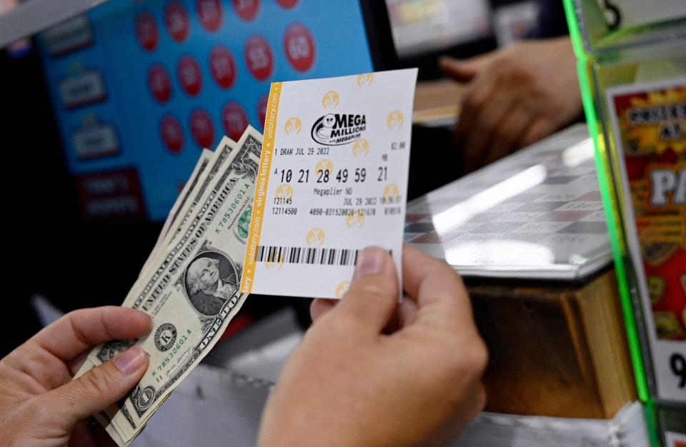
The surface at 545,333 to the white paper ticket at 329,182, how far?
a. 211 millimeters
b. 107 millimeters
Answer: b
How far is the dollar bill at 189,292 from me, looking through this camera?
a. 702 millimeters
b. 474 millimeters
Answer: b
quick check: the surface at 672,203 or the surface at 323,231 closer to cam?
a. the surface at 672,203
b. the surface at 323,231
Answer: a
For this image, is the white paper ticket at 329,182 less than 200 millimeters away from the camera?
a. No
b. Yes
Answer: a
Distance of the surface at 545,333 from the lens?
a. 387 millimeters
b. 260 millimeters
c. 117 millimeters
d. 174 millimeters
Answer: a
